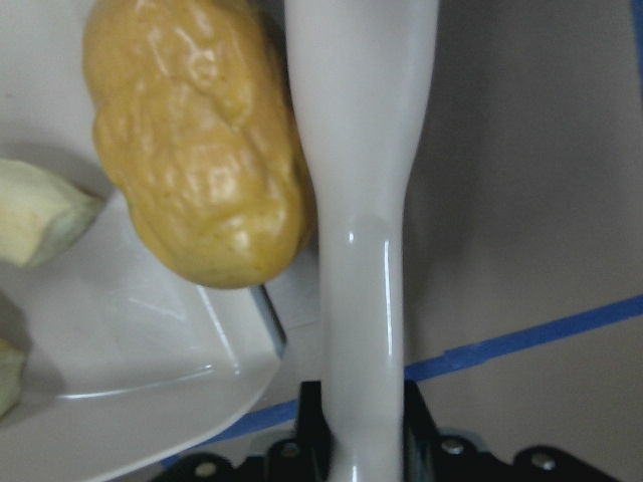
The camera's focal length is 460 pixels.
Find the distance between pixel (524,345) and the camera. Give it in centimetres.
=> 21.1 centimetres
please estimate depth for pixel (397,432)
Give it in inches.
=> 5.1 inches
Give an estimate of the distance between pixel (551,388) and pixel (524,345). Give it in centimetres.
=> 2.7 centimetres
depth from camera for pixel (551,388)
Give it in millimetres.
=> 217 millimetres
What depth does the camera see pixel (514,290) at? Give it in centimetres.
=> 20.3 centimetres
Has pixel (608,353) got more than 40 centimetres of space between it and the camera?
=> no
